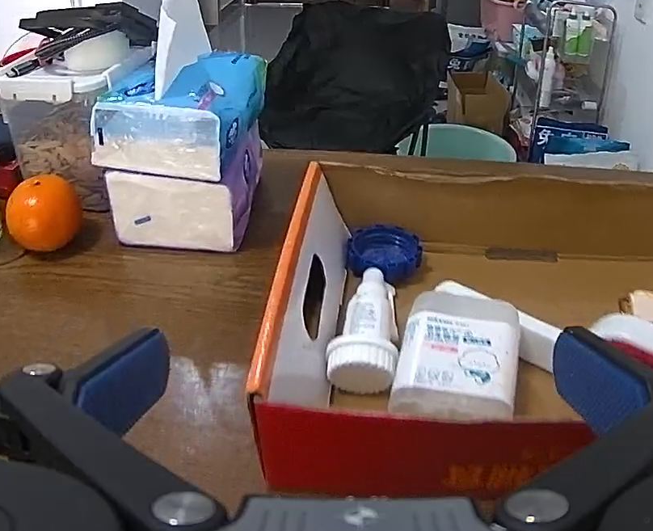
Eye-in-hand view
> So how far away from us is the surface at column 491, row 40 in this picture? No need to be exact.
100 in
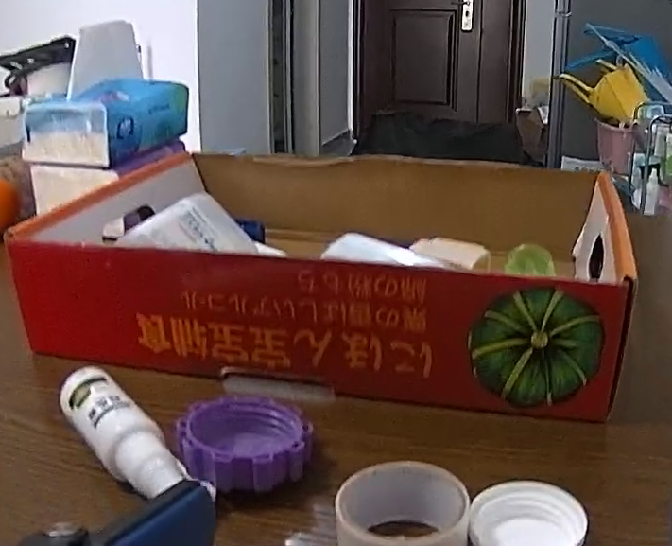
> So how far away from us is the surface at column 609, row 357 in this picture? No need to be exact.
11 in
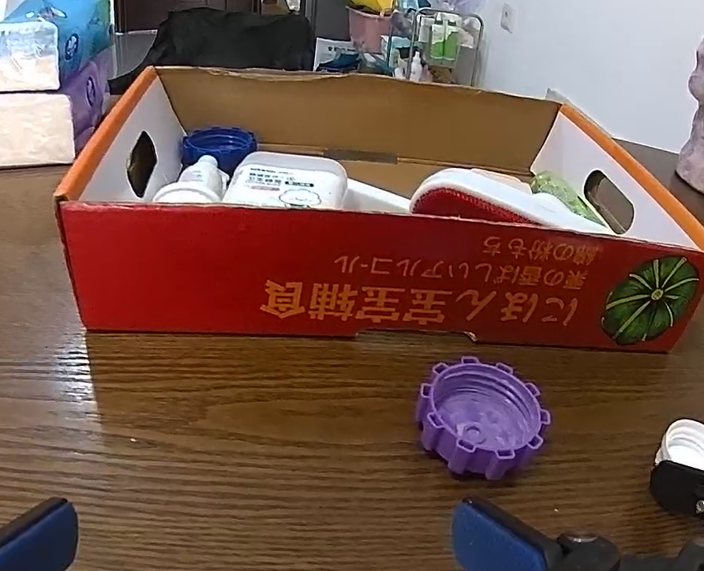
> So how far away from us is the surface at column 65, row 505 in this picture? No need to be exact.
5 in
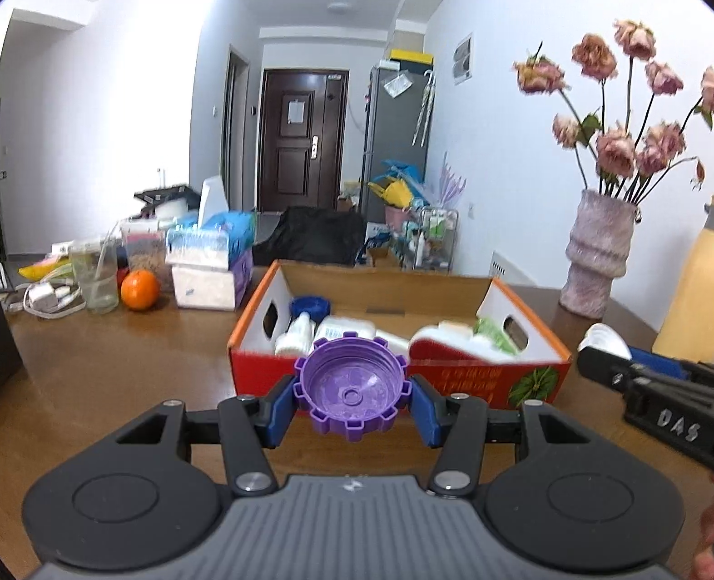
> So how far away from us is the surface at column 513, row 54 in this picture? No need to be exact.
49 in
